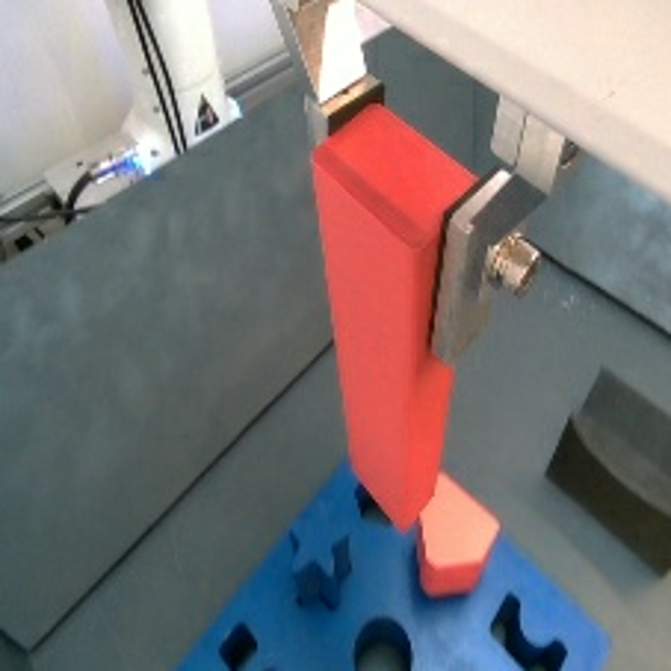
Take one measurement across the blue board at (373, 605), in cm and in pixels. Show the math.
Physical size ≈ 26.6 cm
Edge pixels: (229, 605), (577, 605)
Size in pixels = 577 − 229 = 348 px
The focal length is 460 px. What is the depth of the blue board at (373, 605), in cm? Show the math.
Distance = focal length × physical size / size in pixels = 460 × 26.6 / 348 = 35.2 cm
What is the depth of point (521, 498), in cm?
45.1
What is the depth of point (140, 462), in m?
0.43
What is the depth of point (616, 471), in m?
0.40
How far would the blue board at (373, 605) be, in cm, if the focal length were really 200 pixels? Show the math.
Distance = focal length × physical size / size in pixels = 200 × 26.6 / 348 = 15.3 cm
